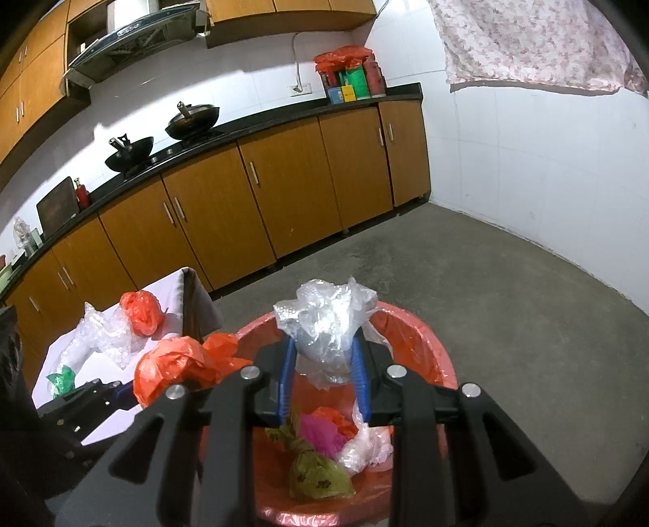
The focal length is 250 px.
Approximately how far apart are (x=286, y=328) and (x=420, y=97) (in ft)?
5.448

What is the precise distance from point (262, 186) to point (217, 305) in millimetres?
643

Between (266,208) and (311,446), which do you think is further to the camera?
(266,208)

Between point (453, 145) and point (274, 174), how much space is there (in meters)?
1.051

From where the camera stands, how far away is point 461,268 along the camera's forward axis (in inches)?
39.53

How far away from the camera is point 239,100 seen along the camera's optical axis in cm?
130.0

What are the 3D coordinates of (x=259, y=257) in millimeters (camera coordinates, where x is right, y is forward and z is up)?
(-327, 1260, 37)

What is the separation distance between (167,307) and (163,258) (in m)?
0.824

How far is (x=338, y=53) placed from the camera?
1248 millimetres

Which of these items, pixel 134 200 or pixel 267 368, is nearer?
pixel 267 368

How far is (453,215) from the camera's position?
4.621 ft

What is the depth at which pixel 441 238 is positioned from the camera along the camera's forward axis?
1242 mm

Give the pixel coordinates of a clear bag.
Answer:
(329, 320)

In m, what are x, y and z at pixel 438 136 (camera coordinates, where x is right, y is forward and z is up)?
(0.713, 1.277, 0.799)

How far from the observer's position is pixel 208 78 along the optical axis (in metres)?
1.138

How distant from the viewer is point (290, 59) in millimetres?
1292

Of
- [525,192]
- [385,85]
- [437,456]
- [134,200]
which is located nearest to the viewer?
[437,456]

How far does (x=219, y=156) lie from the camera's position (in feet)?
3.143
